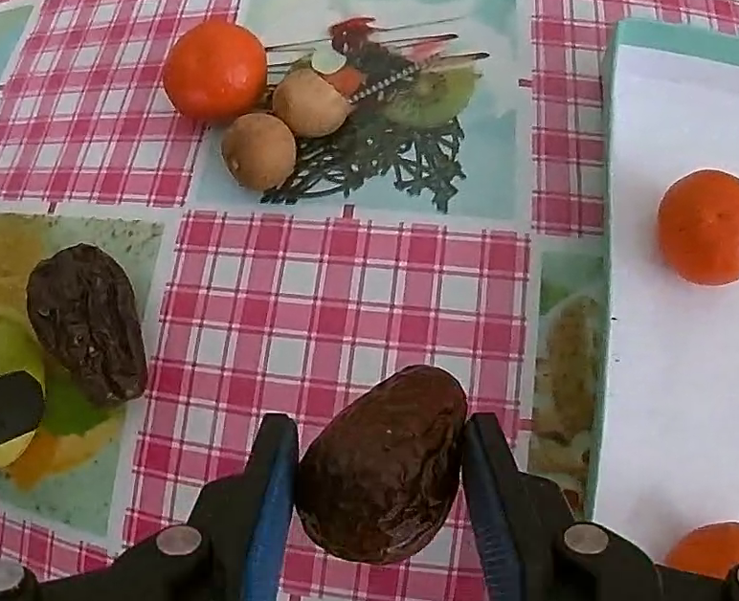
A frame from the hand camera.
distance camera point 722,455
Tell me briefly.
Answer: Its depth is about 157 millimetres.
How far is point 535,352 from point 722,455? Tell me briefly.
Answer: Roughly 71 millimetres in a straight line.
Can you tell if point 243,551 is closer to the camera than point 528,337?
Answer: Yes.
Work out how far point 528,337 is from point 527,434. Tell me briefly.
Answer: That's roughly 30 millimetres.
